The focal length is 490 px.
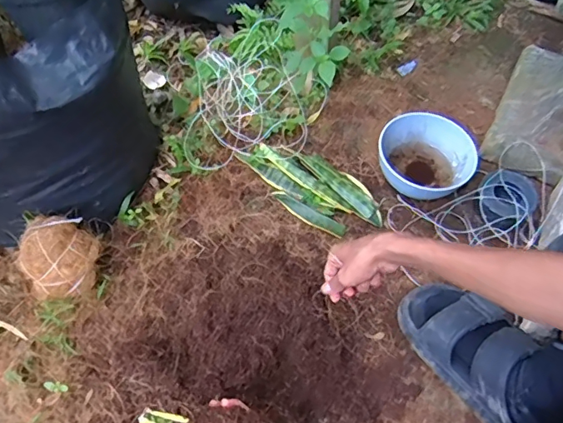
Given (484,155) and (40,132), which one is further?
(484,155)

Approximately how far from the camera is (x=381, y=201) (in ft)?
2.539

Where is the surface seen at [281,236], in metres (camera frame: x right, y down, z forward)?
(-0.001, 0.037, 0.735)

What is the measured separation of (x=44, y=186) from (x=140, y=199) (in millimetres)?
164

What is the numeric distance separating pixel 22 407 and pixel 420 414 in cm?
48.9

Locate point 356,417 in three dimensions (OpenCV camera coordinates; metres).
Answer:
(0.093, 0.257, 0.608)

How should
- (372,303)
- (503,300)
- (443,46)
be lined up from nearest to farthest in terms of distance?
(503,300) → (372,303) → (443,46)

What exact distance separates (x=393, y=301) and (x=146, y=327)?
345 mm

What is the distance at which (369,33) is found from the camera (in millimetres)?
1048

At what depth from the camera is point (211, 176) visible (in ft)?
2.632

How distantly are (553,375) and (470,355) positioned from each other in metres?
0.116

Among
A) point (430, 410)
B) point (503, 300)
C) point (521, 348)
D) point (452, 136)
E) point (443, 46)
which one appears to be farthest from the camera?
point (443, 46)

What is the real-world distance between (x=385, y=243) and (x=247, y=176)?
1.102 ft

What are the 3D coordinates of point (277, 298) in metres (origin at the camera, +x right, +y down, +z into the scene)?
(-0.005, 0.115, 0.643)

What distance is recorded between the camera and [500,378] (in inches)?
22.09

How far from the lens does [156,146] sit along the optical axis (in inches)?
32.12

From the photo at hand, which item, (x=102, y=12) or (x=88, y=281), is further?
(x=88, y=281)

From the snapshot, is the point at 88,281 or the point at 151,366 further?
the point at 88,281

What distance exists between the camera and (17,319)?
671mm

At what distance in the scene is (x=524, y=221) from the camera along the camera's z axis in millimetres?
735

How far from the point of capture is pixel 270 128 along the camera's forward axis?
0.846 meters

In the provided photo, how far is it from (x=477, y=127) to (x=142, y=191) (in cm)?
59.3

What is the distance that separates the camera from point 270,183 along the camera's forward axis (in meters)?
0.795
